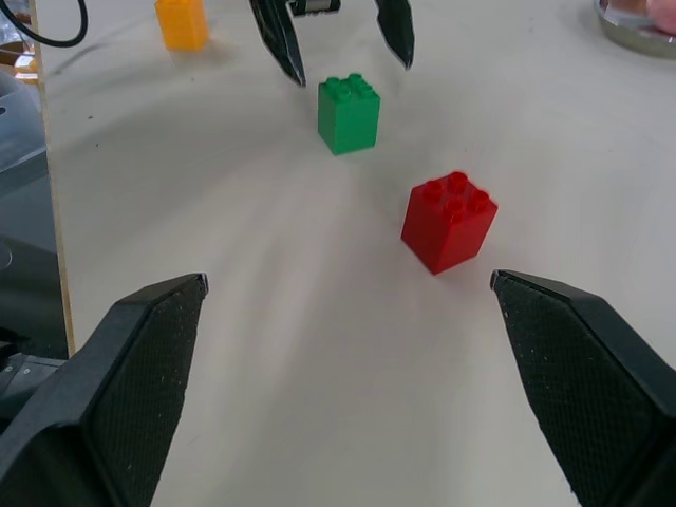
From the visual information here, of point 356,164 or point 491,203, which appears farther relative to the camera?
point 356,164

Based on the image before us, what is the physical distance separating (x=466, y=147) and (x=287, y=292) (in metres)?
0.17

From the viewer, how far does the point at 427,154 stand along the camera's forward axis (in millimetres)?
290

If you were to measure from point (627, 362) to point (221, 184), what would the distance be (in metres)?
0.24

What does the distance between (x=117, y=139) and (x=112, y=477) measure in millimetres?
283

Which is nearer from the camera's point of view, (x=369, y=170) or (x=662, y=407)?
(x=662, y=407)

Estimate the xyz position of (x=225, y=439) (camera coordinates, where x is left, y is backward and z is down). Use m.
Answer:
(0.042, -0.165, 0.075)

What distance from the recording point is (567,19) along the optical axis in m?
0.45

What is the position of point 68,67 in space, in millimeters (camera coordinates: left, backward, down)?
(223, -350, -156)

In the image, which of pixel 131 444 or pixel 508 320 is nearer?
pixel 131 444

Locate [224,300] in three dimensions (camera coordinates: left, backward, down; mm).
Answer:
(54, -209, 24)

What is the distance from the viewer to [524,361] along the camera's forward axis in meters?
0.09

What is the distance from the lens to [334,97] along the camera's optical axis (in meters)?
0.26

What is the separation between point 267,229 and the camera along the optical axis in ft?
0.79

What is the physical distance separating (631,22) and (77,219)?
554 mm

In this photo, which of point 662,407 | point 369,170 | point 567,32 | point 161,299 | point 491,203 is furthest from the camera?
point 567,32

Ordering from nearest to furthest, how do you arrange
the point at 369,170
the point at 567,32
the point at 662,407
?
the point at 662,407
the point at 369,170
the point at 567,32

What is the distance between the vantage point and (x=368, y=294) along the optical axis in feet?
0.71

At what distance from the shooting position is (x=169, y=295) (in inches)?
3.28

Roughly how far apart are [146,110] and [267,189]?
0.435 ft

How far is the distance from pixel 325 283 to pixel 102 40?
0.34m

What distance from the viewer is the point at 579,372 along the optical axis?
0.07 m

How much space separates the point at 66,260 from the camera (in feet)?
0.73
